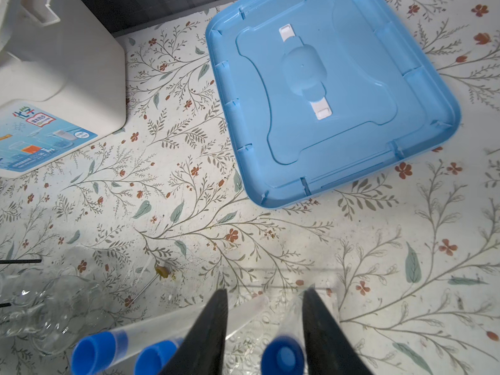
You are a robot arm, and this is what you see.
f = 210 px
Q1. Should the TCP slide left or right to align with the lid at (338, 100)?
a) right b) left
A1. a

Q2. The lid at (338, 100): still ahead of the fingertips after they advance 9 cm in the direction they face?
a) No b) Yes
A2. b

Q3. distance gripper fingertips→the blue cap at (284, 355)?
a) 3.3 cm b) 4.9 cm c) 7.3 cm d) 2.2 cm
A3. d

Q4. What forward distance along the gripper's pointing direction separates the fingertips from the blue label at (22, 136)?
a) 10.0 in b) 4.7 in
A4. a

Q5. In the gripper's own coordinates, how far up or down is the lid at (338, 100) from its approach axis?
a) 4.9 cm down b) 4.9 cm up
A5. b

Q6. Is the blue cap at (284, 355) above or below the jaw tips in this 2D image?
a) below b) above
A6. a

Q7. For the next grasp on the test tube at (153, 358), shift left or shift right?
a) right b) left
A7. b

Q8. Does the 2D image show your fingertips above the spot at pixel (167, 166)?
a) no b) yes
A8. a

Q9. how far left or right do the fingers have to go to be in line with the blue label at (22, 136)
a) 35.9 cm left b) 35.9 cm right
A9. a

